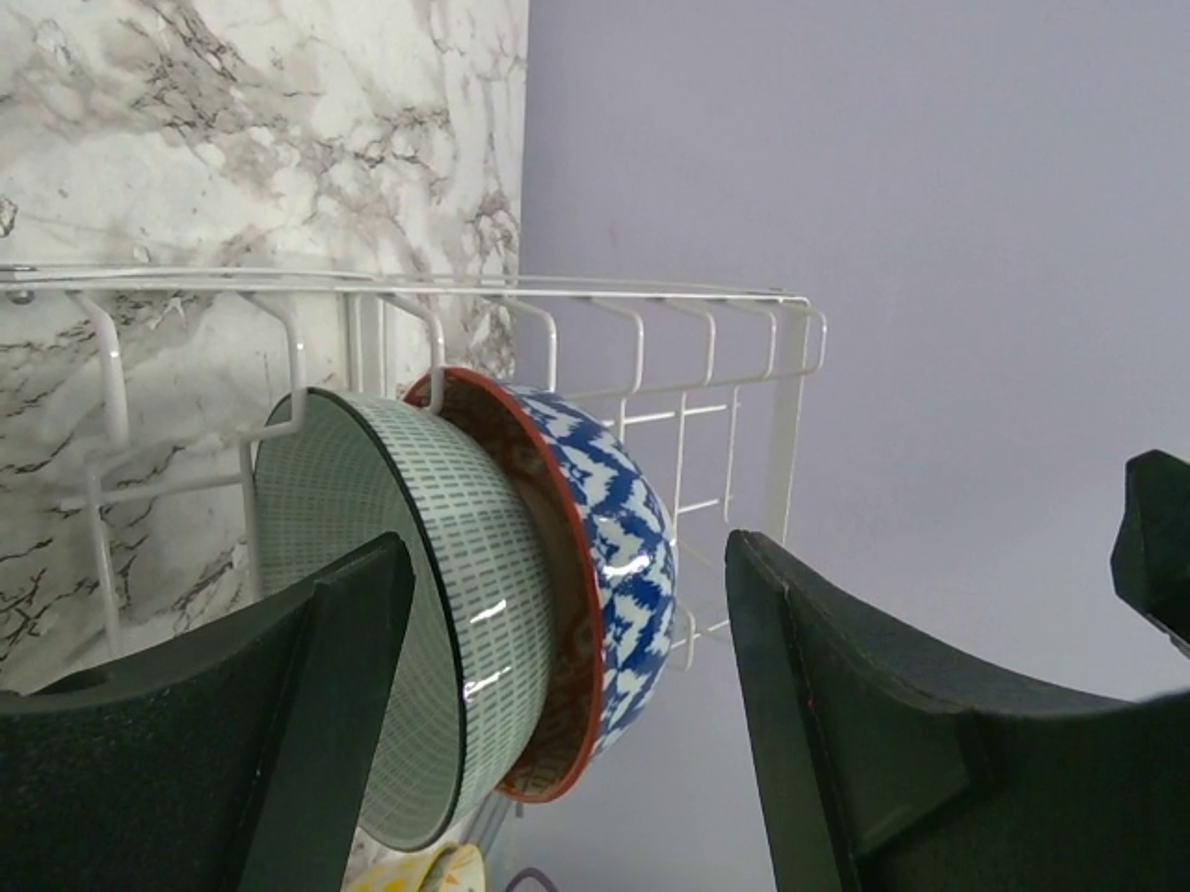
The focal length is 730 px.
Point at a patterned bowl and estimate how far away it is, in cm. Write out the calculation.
Position in the image: (601, 519)
Edge pixels: (545, 393), (600, 750)
Apparent span = sqrt((600 - 545)^2 + (750 - 393)^2) = 361 px
Physical span: about 8.4 cm
Distance from the camera = focal length * physical span / apparent span = 730 * 8.4 / 361 = 17.0 cm
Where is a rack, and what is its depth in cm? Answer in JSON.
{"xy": [688, 348], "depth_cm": 64.0}
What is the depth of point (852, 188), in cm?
59.4
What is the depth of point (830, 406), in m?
0.630
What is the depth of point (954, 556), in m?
0.630
